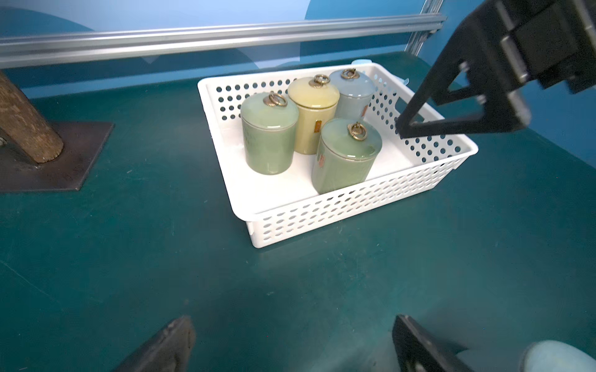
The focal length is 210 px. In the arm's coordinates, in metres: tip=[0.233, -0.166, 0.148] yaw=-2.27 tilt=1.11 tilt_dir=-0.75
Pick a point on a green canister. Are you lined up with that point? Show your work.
Green canister: at (268, 111)
Where the gripper would land if lowered vertically: (280, 345)
Offset right in the picture ≈ -0.028 m
Offset up in the picture ≈ 0.230 m
Picture right, in the arm's axes = (cos(yaw), sin(yaw)) = (cos(-2.27), sin(-2.27)) = (-0.644, -0.765)
Picture up, in the arm's axes = (-sin(yaw), cos(yaw)) = (0.765, -0.644)
Move = offset right × picture right + offset up × picture up = -0.028 × (-0.644, -0.765) + 0.230 × (0.765, -0.644) = (0.194, -0.127) m
Goal = tip + move = (0.233, -0.166) + (0.194, -0.127) = (0.427, -0.293) m
Distance to move = √(0.194² + (-0.127)²) = 0.232 m
Lined up (within 0.02 m)? 0.232 ≥ 0.02, so no
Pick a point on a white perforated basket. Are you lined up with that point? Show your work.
White perforated basket: at (396, 181)
Where the gripper would land if lowered vertically: (280, 345)
Offset right in the picture ≈ 0.139 m
Offset up in the picture ≈ 0.160 m
Picture right, in the arm's axes = (cos(yaw), sin(yaw)) = (cos(-2.27), sin(-2.27)) = (-0.644, -0.765)
Picture up, in the arm's axes = (-sin(yaw), cos(yaw)) = (0.765, -0.644)
Move = offset right × picture right + offset up × picture up = 0.139 × (-0.644, -0.765) + 0.160 × (0.765, -0.644) = (0.033, -0.209) m
Goal = tip + move = (0.233, -0.166) + (0.033, -0.209) = (0.266, -0.375) m
Distance to move = √(0.033² + (-0.209)²) = 0.212 m
Lined up (within 0.02 m)? 0.212 ≥ 0.02, so no
